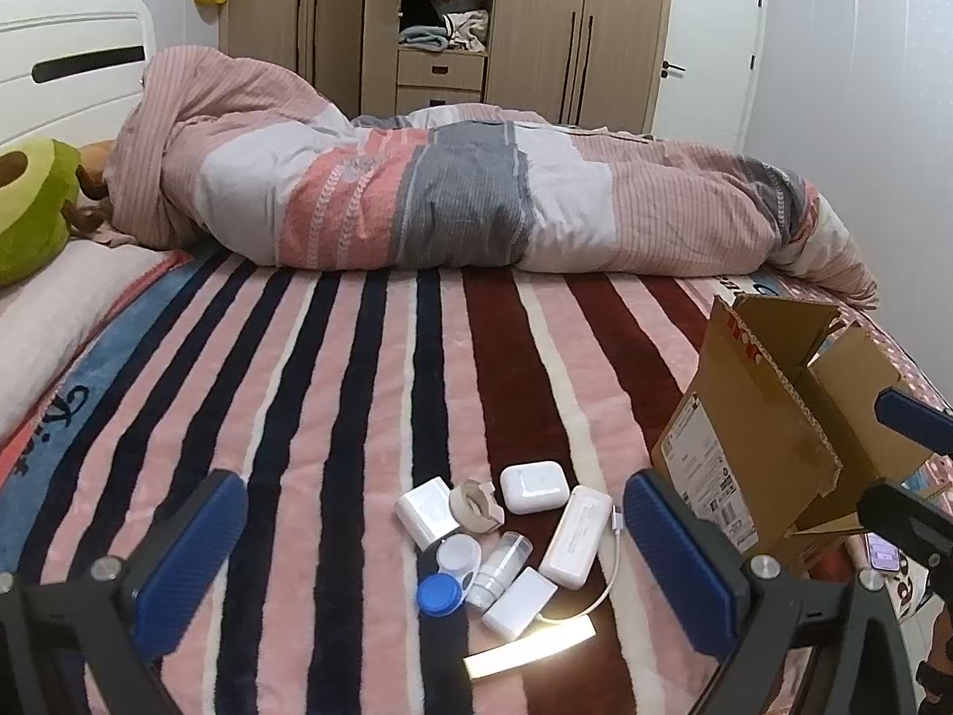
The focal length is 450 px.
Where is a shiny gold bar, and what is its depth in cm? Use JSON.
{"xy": [529, 647], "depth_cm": 22.8}
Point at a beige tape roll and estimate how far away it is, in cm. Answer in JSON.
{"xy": [475, 505], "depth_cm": 31.1}
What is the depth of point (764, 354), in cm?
20.7
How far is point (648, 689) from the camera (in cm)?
20.7
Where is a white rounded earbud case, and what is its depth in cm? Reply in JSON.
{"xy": [534, 488], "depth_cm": 33.1}
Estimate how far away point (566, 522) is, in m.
0.305
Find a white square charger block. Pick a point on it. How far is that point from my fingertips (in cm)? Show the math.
Where the fingertips would meet: at (434, 457), depth ~ 13.1 cm
White square charger block: at (425, 508), depth ~ 30.8 cm
Forward = object depth - fingertip depth = 30.8 - 13.1 = 17.7 cm
Right of the fingertips ~ -0.7 cm
Down from the fingertips ~ 8.7 cm
Straight-line distance = sqrt(forward**2 + right**2 + down**2) = sqrt(17.7**2 + (-0.7)**2 + 8.7**2) = 19.7 cm
